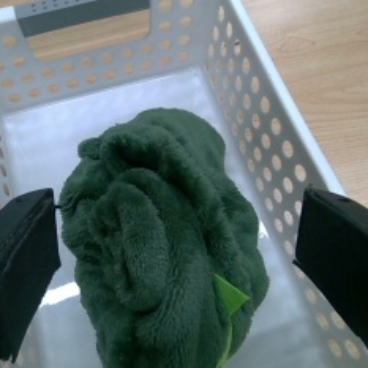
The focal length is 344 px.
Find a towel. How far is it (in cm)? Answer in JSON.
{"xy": [163, 237], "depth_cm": 12.3}
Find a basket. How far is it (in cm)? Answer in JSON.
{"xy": [272, 135], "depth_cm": 18.4}
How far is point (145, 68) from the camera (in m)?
0.25
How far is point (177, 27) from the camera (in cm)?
22.8
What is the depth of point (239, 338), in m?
0.14
